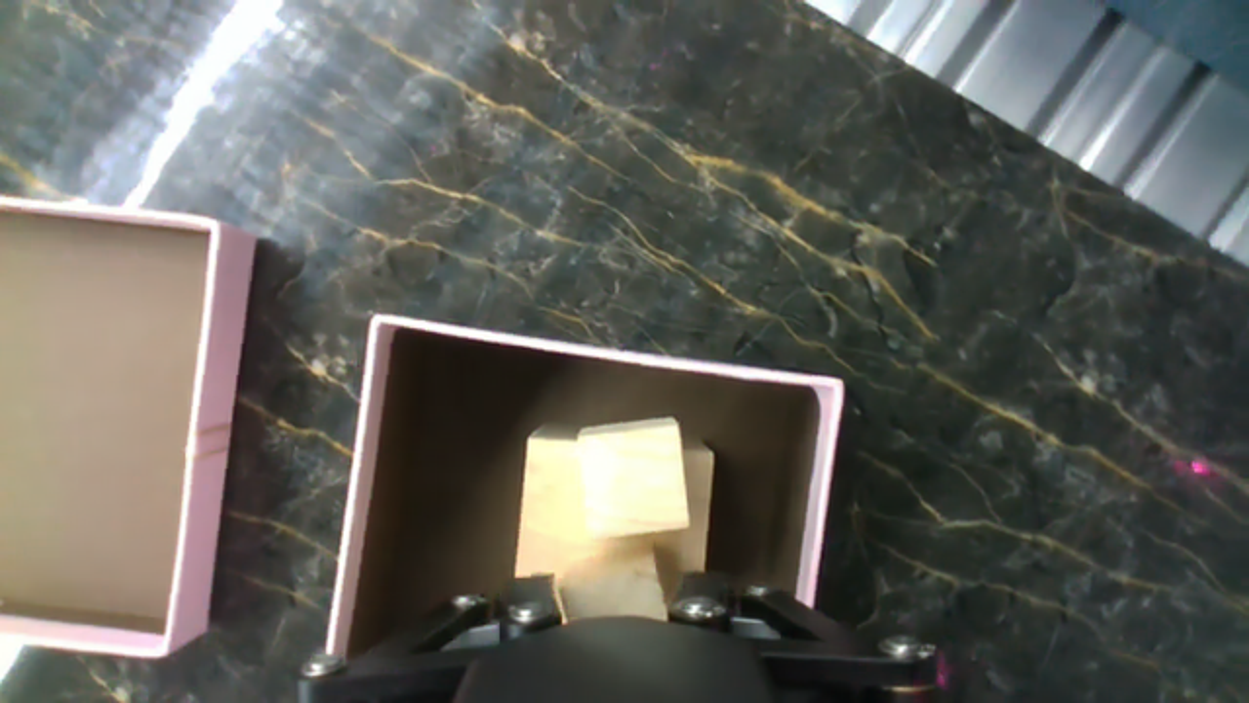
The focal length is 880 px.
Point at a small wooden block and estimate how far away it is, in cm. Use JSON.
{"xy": [631, 452], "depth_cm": 25.3}
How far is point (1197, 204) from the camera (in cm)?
34.2
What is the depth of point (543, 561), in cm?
27.9
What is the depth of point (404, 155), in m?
0.341
